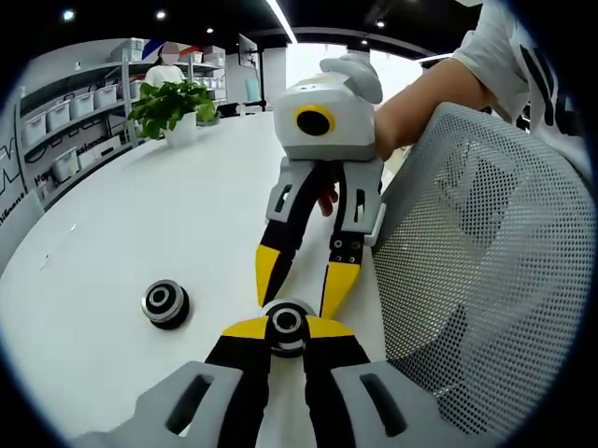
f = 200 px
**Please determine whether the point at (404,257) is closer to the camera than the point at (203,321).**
No

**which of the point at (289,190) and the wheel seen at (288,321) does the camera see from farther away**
The point at (289,190)

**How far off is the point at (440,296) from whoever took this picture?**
~12.7 cm

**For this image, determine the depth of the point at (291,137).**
~13.9 cm

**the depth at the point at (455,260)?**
~12.8 cm

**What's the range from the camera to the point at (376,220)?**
~13.0 cm

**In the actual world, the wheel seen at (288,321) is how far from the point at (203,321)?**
~7.1 cm

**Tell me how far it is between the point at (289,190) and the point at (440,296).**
~16.3 cm

